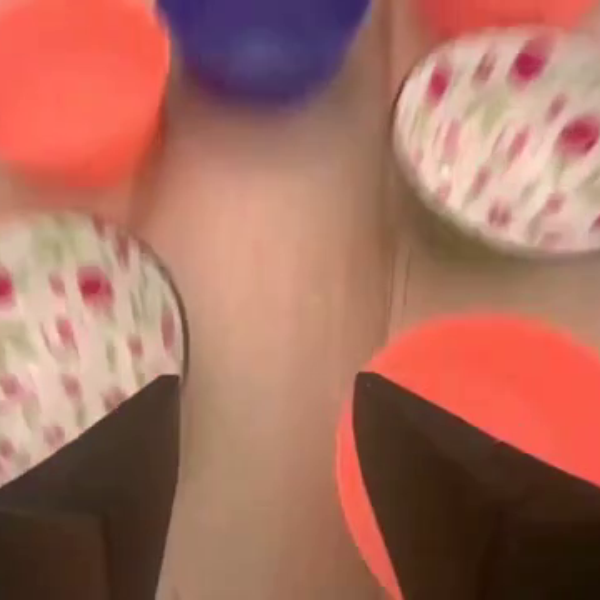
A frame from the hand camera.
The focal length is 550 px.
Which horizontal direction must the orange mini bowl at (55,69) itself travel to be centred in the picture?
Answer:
right
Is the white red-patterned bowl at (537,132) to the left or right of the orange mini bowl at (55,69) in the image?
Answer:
right
